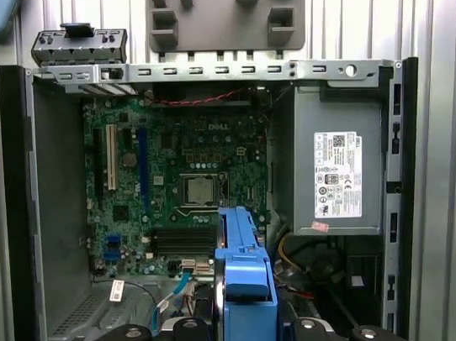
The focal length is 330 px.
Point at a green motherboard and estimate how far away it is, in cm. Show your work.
Location: (164, 166)
Edges: (87, 187), (267, 184)
Apparent span = √((267 - 87)² + (187 - 184)²) = 180 px
Physical span ≈ 24.4 cm
Distance from the camera = focal length × physical span / apparent span = 330 × 24.4 / 180 = 44.7 cm
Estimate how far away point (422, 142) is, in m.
0.449
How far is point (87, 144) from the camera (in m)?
0.446
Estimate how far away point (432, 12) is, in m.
0.436
